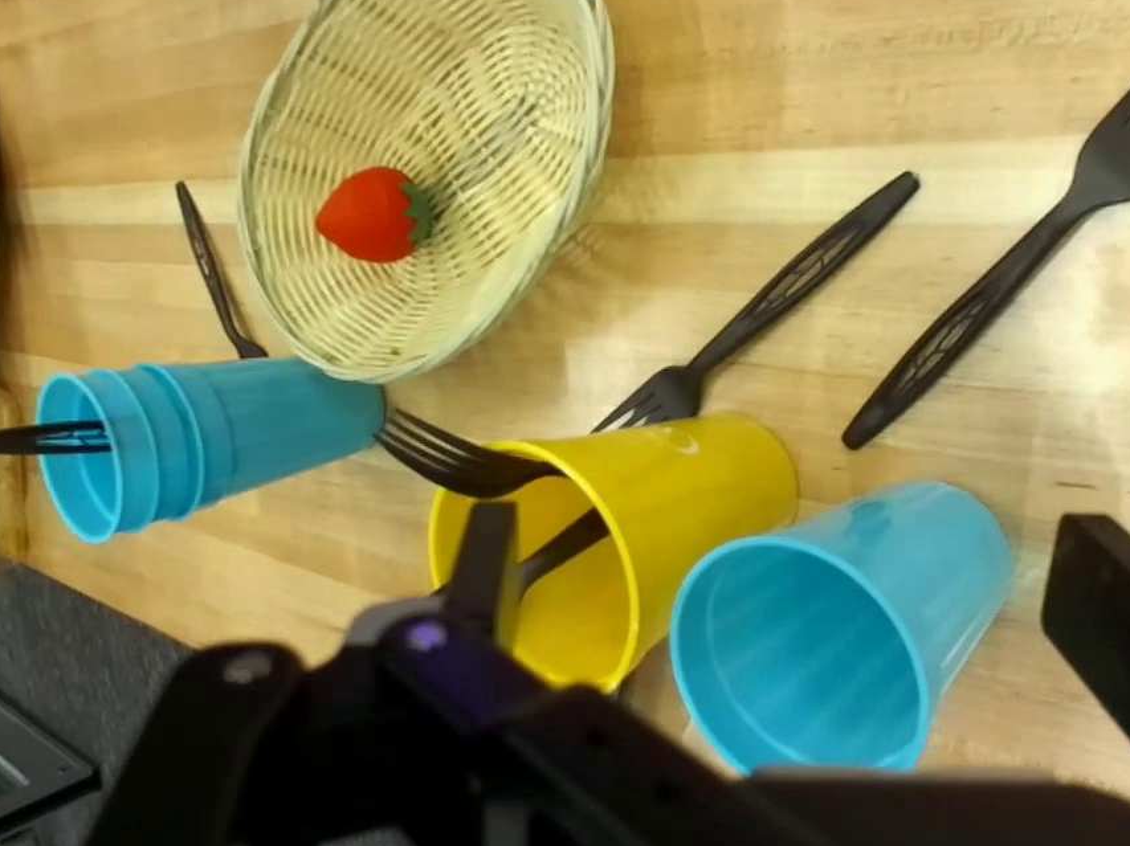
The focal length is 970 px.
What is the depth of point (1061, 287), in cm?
31.1
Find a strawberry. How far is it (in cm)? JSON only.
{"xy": [375, 215], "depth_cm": 44.9}
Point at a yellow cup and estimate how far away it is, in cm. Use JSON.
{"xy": [688, 482], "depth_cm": 32.0}
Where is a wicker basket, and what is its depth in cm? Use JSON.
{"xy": [440, 82], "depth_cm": 45.2}
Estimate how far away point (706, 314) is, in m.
0.394
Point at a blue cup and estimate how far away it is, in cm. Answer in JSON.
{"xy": [835, 612], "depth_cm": 33.9}
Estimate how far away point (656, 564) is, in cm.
29.2
